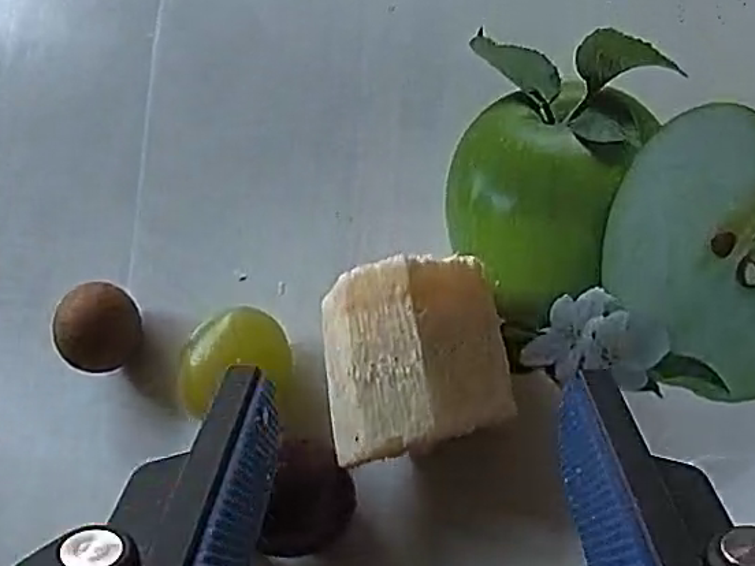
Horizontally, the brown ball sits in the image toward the left.
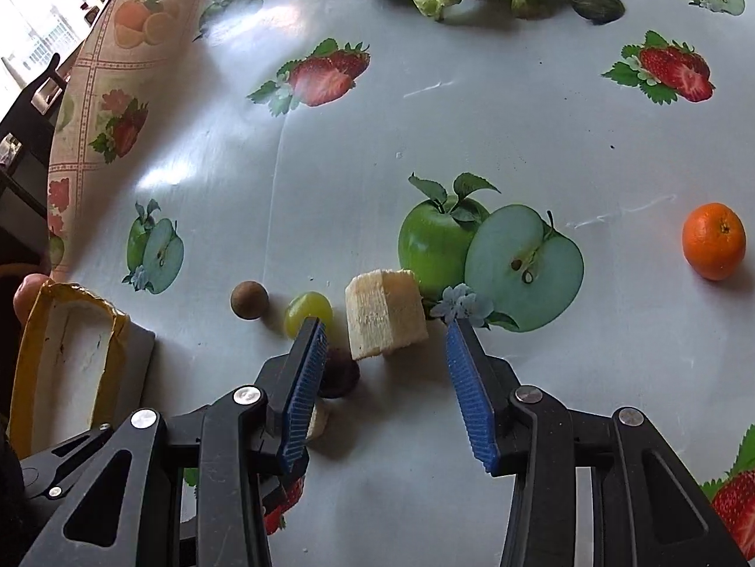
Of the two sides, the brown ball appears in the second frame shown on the left.
